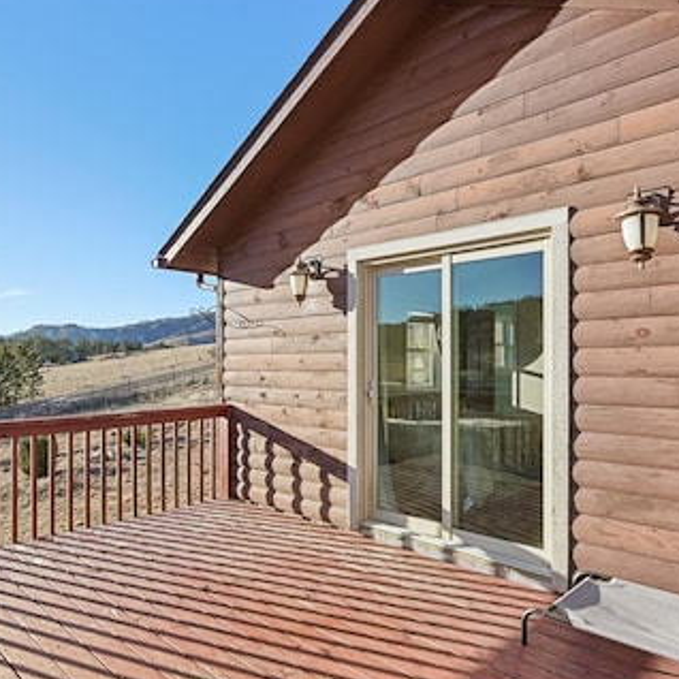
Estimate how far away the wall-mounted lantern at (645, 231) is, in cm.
256.6
